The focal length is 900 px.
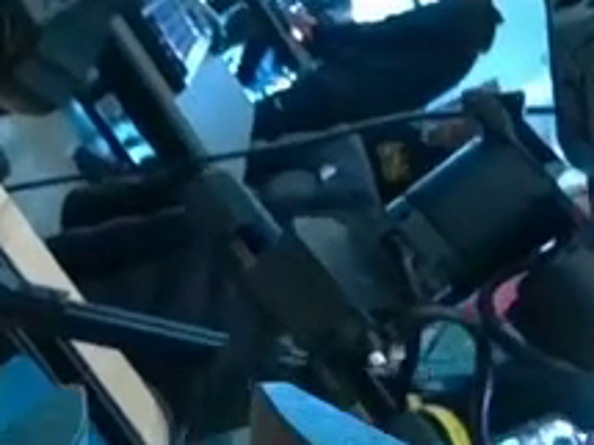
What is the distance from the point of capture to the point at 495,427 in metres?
0.42

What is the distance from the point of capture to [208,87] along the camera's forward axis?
1336 millimetres

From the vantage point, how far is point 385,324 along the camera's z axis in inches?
15.77

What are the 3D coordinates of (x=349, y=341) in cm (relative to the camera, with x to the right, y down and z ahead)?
(2.0, 5.0, 39.1)

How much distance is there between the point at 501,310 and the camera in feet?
1.37

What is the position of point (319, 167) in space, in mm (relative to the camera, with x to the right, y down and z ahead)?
(30, -93, 1594)

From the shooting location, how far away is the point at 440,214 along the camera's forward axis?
1.382 feet

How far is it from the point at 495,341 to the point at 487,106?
107 mm

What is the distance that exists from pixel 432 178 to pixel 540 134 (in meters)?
0.05

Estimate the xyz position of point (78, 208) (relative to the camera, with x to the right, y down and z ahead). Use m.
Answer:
(-0.397, -0.027, 1.604)

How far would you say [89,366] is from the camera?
2.135 feet

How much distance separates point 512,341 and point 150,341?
24.4 centimetres

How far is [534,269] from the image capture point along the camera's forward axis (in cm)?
41.4

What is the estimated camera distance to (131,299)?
1.43 m

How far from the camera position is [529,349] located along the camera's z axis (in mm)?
409
